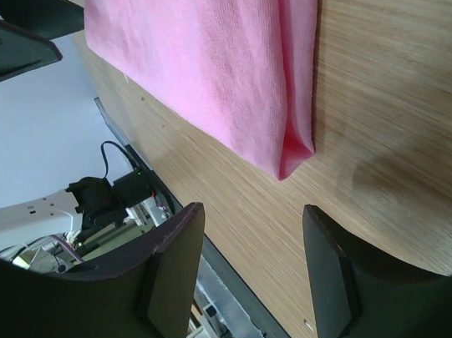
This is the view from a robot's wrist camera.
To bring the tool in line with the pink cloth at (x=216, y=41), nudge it left.
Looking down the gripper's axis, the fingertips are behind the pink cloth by 47 mm.
